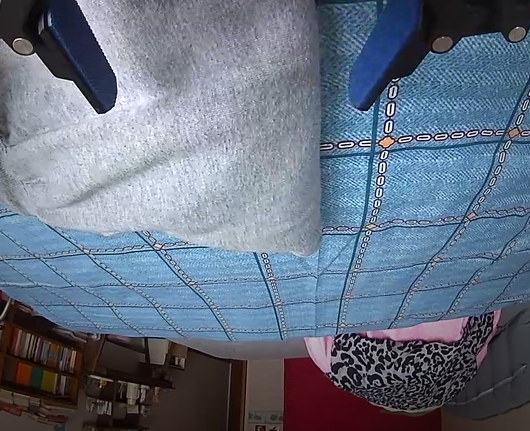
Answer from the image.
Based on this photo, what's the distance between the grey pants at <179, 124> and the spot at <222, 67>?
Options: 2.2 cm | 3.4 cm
3.4 cm

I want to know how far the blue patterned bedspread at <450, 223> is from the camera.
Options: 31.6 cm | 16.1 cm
31.6 cm

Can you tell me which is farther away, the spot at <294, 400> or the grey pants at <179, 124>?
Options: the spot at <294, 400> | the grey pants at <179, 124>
the spot at <294, 400>

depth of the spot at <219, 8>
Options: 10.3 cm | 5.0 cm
10.3 cm

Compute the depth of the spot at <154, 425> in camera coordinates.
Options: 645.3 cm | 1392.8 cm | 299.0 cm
299.0 cm

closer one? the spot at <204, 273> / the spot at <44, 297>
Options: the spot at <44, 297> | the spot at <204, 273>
the spot at <204, 273>

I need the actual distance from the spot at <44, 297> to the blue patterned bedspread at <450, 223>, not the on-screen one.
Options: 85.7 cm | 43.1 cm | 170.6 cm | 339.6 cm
85.7 cm

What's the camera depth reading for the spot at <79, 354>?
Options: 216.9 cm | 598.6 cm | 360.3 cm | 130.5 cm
216.9 cm

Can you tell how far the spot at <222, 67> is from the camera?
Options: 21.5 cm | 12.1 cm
12.1 cm

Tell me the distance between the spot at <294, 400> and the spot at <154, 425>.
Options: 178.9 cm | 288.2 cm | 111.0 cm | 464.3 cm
178.9 cm

